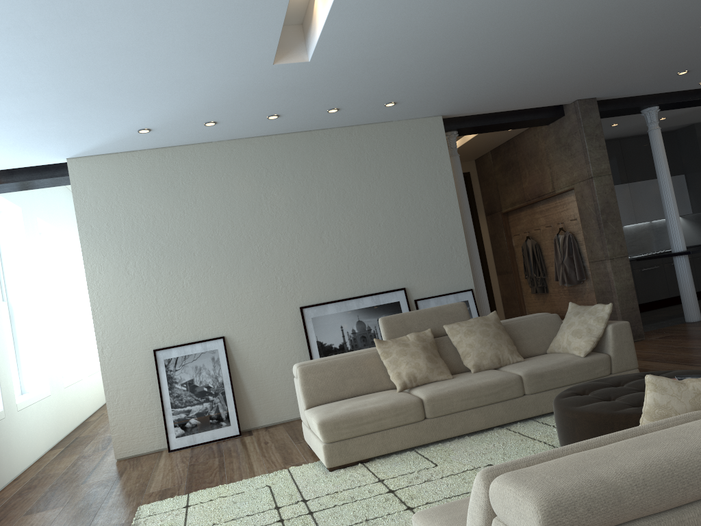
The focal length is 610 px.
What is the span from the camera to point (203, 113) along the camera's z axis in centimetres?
541

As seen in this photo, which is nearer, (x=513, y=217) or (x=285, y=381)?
(x=285, y=381)

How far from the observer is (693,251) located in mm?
7568

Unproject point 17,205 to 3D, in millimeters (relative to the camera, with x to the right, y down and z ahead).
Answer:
(-4168, -724, 7597)

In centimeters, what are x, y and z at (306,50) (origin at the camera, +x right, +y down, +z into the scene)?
(-34, -163, 467)

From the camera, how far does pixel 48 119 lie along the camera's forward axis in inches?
192

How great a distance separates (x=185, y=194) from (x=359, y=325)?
2.27m

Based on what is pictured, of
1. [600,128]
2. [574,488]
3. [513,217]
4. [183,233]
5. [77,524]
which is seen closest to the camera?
[574,488]

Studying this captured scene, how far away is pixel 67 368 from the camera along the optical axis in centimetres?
956

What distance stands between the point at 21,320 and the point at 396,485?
6.01m

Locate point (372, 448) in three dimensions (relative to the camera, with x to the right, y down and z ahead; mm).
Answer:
(154, 1284, 4208)

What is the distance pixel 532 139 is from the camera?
845 cm

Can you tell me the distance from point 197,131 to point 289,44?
1.66 meters

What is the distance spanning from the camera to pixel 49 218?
30.2 feet

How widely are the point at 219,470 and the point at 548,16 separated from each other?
435 centimetres

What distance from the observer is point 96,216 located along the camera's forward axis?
19.7 feet

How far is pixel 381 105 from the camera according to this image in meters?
6.13

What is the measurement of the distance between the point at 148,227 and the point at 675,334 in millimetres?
6150

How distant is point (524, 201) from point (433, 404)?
535 centimetres

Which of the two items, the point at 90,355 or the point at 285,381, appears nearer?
the point at 285,381

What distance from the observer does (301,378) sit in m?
4.74

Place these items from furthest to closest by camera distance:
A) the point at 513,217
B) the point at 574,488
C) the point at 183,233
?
the point at 513,217 → the point at 183,233 → the point at 574,488

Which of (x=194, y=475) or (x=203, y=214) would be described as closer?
(x=194, y=475)
